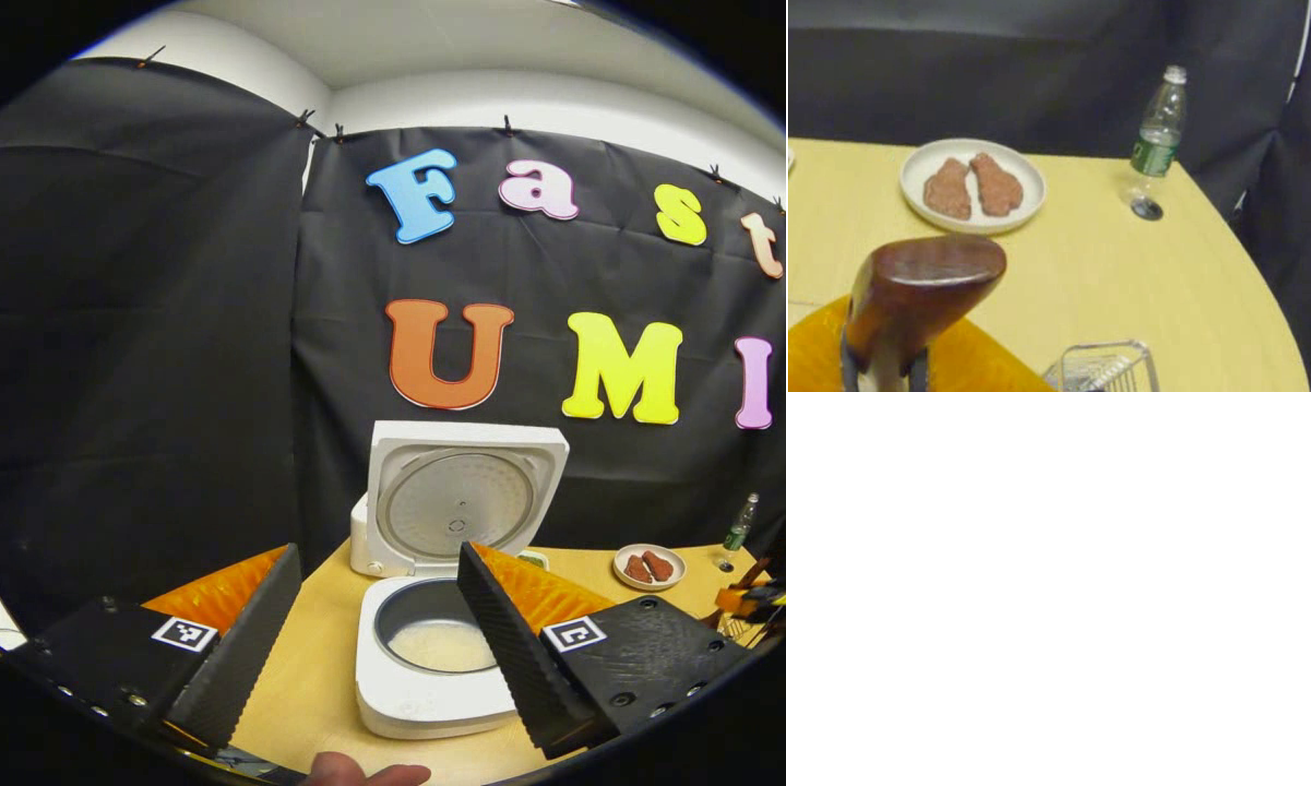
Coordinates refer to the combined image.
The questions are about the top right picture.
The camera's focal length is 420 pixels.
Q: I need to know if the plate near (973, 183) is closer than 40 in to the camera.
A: Yes
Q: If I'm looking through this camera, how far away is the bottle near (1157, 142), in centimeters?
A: About 57.5 cm
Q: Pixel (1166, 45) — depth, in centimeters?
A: About 78.7 cm
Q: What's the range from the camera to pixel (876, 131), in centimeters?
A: About 70.5 cm
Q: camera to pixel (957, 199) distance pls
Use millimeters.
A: About 539 mm
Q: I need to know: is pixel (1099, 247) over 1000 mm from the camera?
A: No
